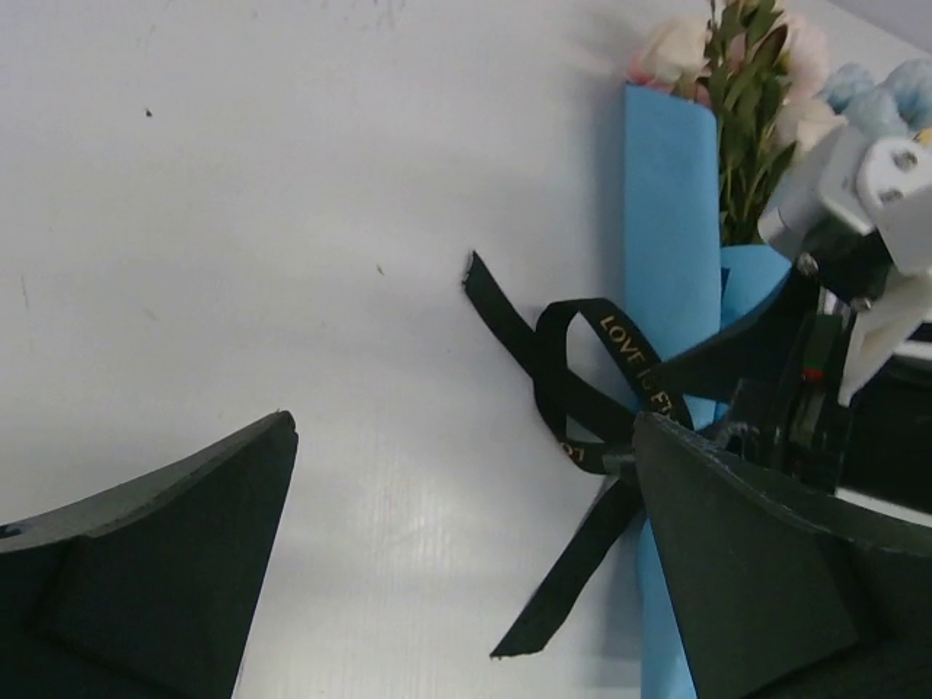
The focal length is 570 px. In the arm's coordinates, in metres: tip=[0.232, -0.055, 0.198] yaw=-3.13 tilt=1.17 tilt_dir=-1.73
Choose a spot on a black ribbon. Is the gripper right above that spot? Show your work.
Black ribbon: at (564, 396)
Going straight down, the gripper lands at: (342, 467)
Error right in the picture ≈ 0.139 m
Error up in the picture ≈ 0.048 m
Picture right, in the arm's axes = (cos(yaw), sin(yaw)) = (cos(-3.13), sin(-3.13)) = (-1.000, -0.012)
Picture up, in the arm's axes = (-sin(yaw), cos(yaw)) = (0.012, -1.000)
Move = error right × picture right + error up × picture up = 0.139 × (-1.000, -0.012) + 0.048 × (0.012, -1.000) = (-0.138, -0.050) m
New position = tip + move = (0.232, -0.055) + (-0.138, -0.050) = (0.094, -0.105) m
Distance to move = √((-0.138)² + (-0.050)²) = 0.147 m
Lined up (within 0.02 m)? 0.147 ≥ 0.02, so no
